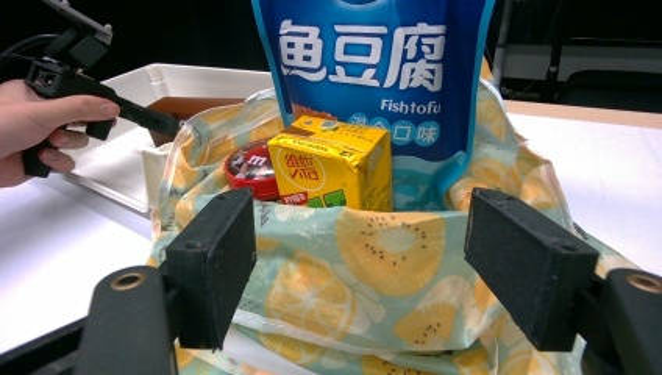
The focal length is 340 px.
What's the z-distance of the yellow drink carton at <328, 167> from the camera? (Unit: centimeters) About 18.8cm
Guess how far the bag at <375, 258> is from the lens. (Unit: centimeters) About 14.8cm
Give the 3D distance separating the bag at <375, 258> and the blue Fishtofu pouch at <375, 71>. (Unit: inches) About 4.6in
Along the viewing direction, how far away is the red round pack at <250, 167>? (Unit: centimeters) About 24.2cm
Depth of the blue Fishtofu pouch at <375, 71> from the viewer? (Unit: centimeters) About 20.6cm
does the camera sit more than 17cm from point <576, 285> No
